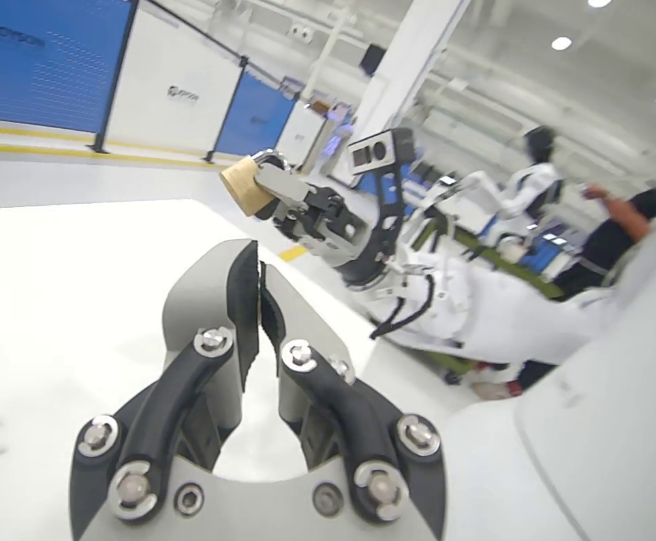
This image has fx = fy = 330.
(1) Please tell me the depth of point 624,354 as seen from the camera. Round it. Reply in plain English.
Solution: I'd estimate 22 cm.
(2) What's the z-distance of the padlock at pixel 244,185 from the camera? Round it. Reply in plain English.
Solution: The depth is 27 cm.
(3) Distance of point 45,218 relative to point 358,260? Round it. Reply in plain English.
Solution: ~50 cm
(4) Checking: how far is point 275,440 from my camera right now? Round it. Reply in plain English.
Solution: 38 cm, roughly.
